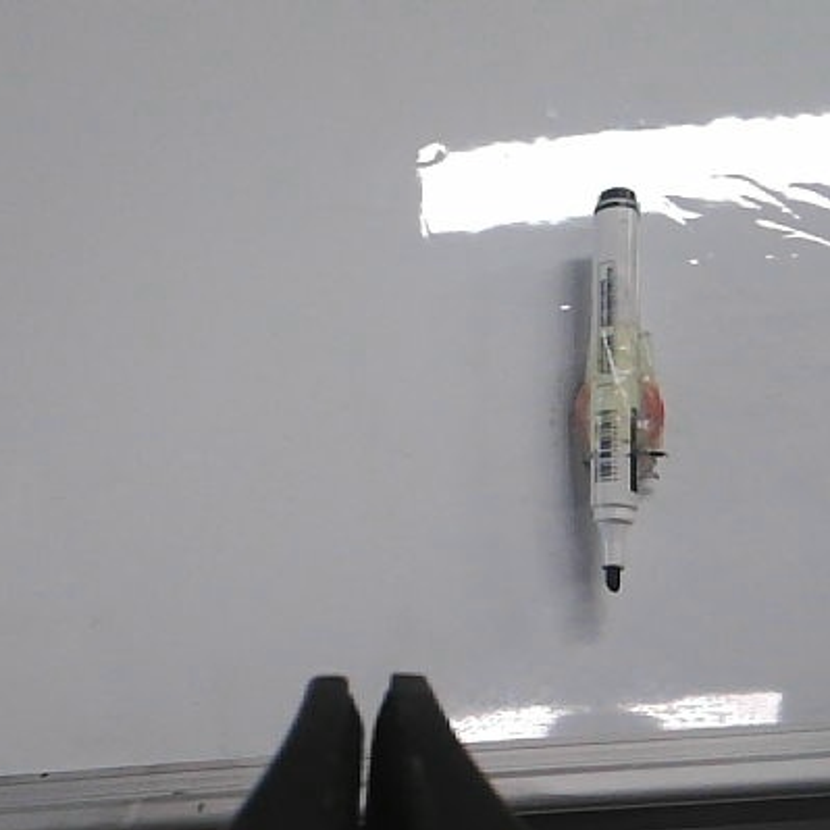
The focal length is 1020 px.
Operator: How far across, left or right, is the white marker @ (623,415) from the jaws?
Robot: It's 3.3 inches right.
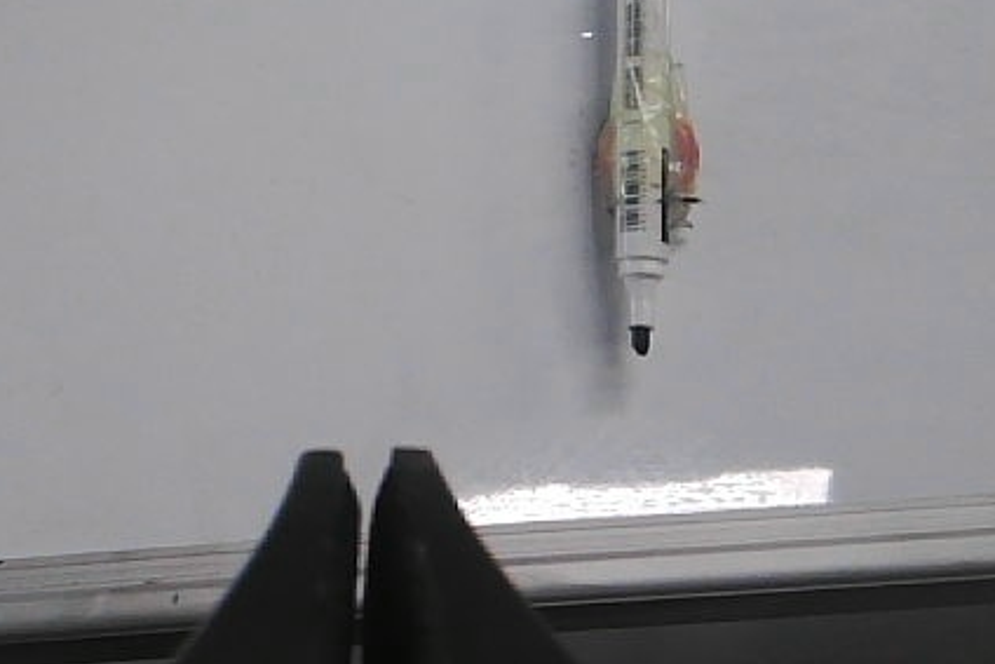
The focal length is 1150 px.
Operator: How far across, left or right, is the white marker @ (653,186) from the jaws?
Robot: It's 3.3 inches right.
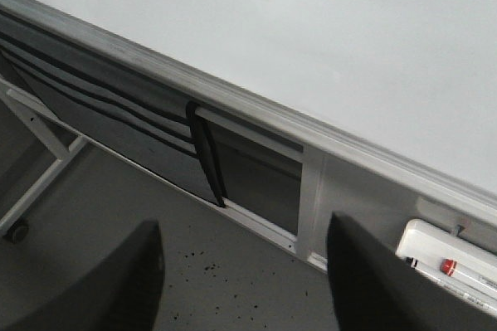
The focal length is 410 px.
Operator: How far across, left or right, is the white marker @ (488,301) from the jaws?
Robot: It's 8.2 inches right.
